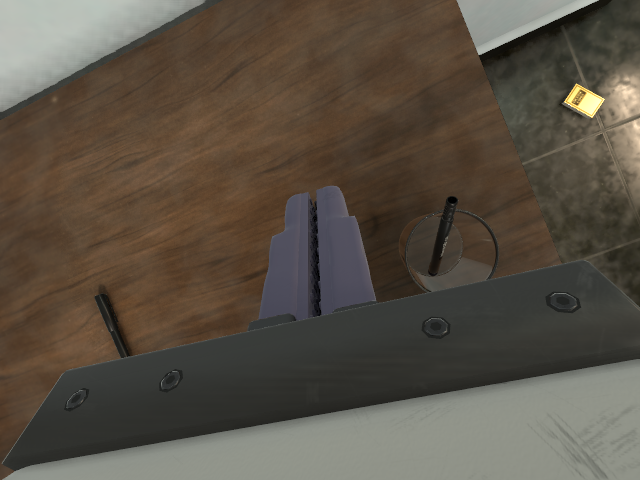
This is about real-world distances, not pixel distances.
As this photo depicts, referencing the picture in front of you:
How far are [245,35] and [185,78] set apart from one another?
0.088m

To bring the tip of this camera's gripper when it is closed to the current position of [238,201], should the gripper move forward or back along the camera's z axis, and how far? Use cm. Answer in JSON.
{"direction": "forward", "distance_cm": 25.6}

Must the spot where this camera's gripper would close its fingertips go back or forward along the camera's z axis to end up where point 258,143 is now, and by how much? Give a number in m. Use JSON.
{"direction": "forward", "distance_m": 0.248}

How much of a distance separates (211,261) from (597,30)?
131.6cm

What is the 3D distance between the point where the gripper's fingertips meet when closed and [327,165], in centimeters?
25.1

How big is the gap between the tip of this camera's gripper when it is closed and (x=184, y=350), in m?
0.094

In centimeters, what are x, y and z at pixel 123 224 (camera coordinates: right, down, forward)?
(-25.0, -2.0, 42.7)

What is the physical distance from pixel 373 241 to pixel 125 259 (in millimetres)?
314

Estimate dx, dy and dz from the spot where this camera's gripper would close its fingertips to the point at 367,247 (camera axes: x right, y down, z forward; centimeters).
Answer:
(5.6, 2.3, 24.1)

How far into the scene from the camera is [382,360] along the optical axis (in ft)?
0.183

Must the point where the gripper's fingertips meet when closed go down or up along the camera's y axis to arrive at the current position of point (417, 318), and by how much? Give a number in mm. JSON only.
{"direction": "down", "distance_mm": 28}

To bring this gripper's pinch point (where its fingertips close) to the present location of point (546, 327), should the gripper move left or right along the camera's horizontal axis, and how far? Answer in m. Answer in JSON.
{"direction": "right", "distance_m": 0.036}

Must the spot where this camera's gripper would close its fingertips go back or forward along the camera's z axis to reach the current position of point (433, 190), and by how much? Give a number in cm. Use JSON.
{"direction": "forward", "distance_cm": 22.8}

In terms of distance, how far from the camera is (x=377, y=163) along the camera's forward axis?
386 millimetres

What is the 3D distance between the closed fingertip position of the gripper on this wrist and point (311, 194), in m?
0.248

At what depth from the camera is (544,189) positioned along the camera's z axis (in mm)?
1062

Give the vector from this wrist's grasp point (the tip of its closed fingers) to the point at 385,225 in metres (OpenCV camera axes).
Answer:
(0.077, -0.003, 0.237)

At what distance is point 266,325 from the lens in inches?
3.25

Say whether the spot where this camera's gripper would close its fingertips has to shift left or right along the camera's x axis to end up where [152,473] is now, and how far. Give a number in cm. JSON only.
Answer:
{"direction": "left", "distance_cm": 2.4}

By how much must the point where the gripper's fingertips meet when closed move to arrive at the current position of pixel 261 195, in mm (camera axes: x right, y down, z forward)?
(-69, -40, 252)
